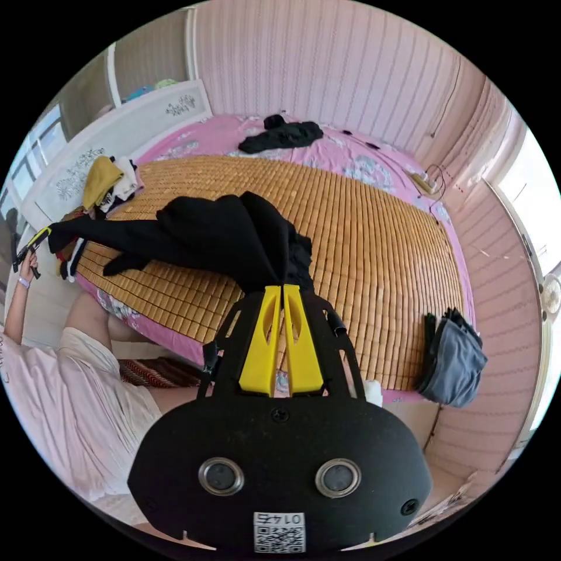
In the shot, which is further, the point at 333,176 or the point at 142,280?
the point at 333,176

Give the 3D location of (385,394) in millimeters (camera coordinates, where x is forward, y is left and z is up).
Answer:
(323, -271, -283)

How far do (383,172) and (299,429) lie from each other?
1.149 m

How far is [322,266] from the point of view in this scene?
0.439 metres

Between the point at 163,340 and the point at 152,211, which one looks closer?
the point at 163,340

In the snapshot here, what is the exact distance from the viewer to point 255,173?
60.6cm

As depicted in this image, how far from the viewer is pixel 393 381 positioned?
12.84 inches

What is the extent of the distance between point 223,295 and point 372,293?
1.306 feet

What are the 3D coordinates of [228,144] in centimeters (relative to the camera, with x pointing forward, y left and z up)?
(75.1, 32.7, 86.2)

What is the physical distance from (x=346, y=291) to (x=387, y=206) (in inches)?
19.04

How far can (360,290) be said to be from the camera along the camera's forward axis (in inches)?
16.48

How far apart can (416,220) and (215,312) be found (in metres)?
0.881

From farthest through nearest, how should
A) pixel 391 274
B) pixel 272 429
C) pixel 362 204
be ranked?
pixel 362 204
pixel 391 274
pixel 272 429

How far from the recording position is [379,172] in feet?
2.331

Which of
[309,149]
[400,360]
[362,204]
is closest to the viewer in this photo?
[400,360]

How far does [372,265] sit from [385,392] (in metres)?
0.363

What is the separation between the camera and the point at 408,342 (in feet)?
1.198

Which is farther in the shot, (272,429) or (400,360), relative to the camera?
(400,360)

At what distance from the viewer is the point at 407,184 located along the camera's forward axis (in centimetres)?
70.2

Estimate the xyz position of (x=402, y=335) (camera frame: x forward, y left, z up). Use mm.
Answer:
(373, -336, -139)

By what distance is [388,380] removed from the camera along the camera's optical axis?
0.329 metres

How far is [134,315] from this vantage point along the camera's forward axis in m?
0.364

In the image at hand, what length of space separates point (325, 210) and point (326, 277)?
10.58 inches
